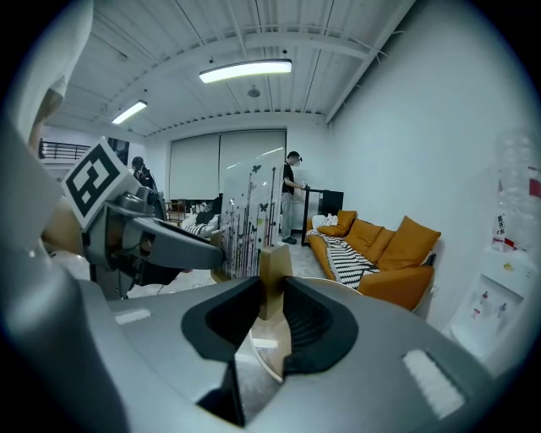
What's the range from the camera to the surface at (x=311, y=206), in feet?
about 7.2 feet
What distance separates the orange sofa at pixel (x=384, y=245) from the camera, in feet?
about 2.9 feet
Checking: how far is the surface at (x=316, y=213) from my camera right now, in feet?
about 7.2 feet
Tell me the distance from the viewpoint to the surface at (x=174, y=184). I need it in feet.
about 10.0 feet
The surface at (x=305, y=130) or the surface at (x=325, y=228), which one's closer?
the surface at (x=325, y=228)
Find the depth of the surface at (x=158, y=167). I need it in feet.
about 9.2 feet
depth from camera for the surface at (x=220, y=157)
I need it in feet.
about 9.4 feet
